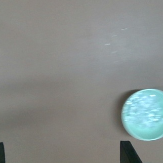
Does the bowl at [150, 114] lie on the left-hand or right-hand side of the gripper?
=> Right.
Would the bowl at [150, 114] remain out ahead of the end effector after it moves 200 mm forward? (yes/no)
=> Yes.
